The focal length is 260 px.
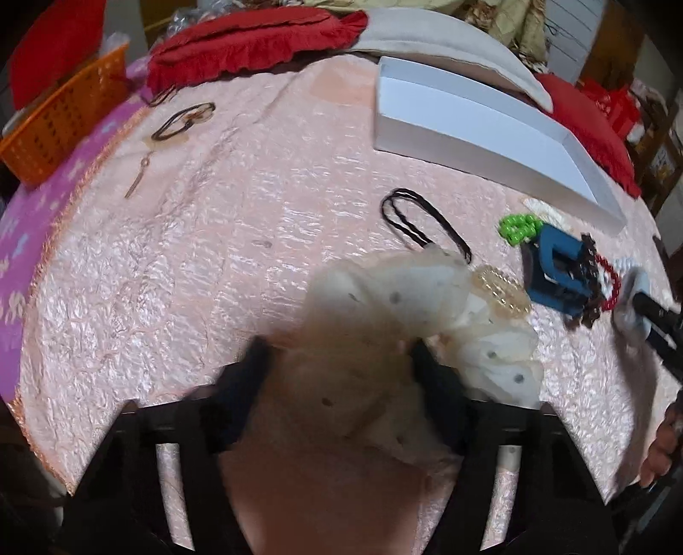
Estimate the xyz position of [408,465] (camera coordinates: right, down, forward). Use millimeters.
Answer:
(33, 87, 98)

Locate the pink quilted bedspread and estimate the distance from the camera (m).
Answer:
[214, 265], 0.138 m

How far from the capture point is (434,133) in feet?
0.553

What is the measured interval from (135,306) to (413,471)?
6.92 inches

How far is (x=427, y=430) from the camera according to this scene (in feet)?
0.275

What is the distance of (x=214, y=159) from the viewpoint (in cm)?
18.0

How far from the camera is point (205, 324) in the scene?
0.123 metres

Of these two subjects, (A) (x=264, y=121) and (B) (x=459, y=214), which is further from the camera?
(A) (x=264, y=121)

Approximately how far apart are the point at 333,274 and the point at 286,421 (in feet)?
0.229

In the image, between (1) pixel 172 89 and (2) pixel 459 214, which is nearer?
(2) pixel 459 214

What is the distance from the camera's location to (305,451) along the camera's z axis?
100mm

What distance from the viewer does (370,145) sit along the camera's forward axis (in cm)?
19.6

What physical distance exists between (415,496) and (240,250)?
0.161m

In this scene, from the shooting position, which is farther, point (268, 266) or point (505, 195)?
point (505, 195)

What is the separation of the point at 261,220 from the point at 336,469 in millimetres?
143

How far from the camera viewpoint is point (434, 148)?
18.2 cm

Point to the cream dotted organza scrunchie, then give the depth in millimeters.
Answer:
(427, 308), 99 millimeters

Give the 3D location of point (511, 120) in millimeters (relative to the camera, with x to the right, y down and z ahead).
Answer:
(254, -233, 271)

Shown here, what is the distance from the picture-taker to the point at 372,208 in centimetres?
16.4
